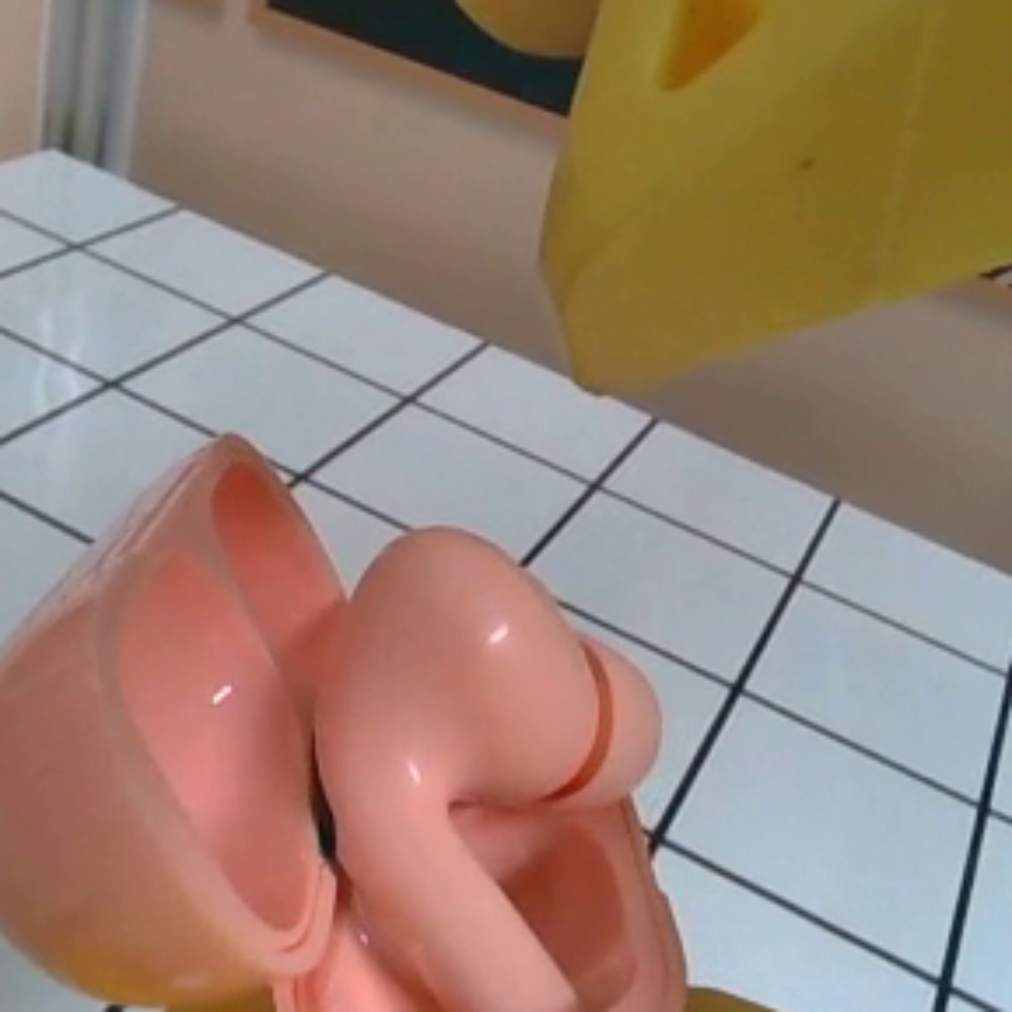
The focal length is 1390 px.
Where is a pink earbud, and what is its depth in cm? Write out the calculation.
Location: (463, 695)
Edge pixels: (413, 975), (529, 574)
Span in the image = sqrt((529 - 413)**2 + (975 - 574)**2) = 417 px
True span ~ 2.4 cm
Depth = focal length * true span / span in the image = 1390 * 2.4 / 417 = 8.0 cm
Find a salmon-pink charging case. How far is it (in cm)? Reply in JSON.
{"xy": [127, 772], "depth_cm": 6.2}
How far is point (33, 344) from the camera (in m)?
0.63
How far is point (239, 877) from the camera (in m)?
0.07
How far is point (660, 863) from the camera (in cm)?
45.1
